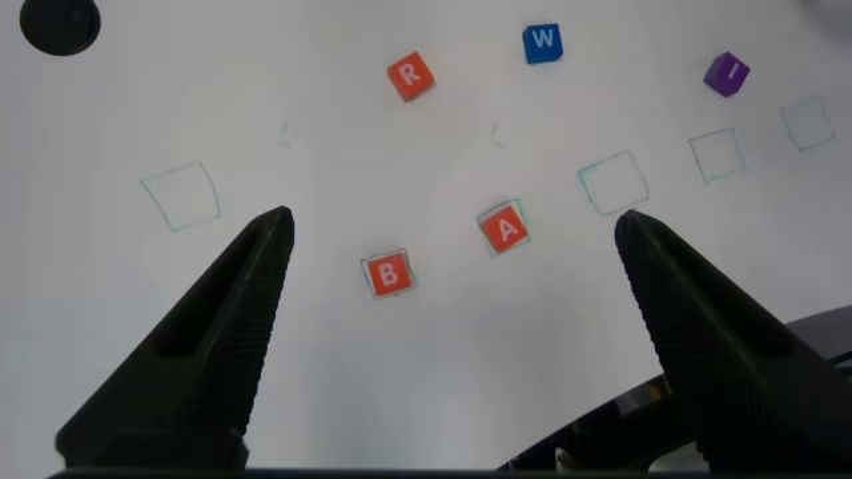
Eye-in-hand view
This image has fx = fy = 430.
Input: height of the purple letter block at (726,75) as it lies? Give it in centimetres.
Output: ~1.6 cm
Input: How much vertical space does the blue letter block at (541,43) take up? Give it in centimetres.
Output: ~1.7 cm
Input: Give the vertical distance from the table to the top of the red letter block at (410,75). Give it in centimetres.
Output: ~1.8 cm
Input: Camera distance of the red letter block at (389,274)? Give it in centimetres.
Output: ~35.8 cm
